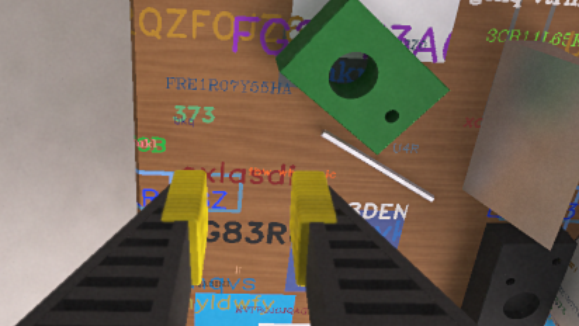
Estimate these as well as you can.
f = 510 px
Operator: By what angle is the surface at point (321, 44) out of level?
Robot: Roughly 0 deg
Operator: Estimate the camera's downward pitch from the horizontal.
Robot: Roughly 59 deg
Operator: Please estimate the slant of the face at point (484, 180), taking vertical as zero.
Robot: Roughly 22 deg
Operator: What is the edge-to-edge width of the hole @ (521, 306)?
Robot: Roughly 0.8 inches
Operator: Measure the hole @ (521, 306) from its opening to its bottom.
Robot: Roughly 0.2 inches
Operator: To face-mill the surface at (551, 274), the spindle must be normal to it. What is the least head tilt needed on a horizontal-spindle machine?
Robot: Roughly 90 deg
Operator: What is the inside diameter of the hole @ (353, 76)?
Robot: Roughly 0.8 inches
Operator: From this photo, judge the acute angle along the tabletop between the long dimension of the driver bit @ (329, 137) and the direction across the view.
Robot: Roughly 36 deg
